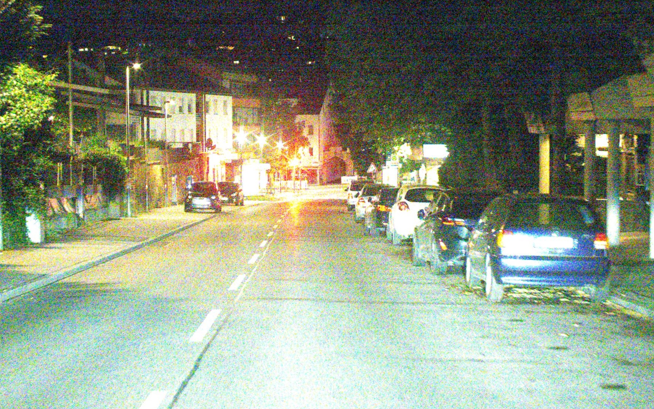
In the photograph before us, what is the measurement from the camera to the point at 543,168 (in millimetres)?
40868

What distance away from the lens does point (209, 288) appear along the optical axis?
60.2 feet

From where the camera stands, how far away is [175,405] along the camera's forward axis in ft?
29.2

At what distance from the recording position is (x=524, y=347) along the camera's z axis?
1221 cm

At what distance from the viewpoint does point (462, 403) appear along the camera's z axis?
9.07 m

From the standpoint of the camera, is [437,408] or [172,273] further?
[172,273]

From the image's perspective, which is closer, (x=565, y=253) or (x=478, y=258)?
(x=565, y=253)

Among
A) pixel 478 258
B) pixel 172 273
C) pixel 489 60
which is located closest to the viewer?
pixel 478 258

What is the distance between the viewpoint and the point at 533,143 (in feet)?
138

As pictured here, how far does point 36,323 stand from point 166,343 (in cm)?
282

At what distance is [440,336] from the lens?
12730 millimetres

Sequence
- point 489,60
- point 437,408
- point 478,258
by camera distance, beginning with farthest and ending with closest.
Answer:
point 489,60, point 478,258, point 437,408

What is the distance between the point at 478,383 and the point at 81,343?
14.0 feet

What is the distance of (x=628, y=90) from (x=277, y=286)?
1148cm

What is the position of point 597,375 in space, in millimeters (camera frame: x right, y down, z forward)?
(2161, 1358, 10500)

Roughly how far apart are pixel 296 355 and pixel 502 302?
6005mm

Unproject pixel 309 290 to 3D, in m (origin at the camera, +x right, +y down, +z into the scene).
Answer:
(-0.25, 1.18, 18.15)

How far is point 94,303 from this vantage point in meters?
16.8

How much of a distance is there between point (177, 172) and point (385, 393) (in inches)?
2655

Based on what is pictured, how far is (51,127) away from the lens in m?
30.4

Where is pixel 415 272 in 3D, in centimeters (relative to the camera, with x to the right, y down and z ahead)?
(149, 113, 2198)

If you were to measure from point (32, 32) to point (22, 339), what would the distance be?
1176 centimetres

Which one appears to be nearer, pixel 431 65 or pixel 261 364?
pixel 261 364
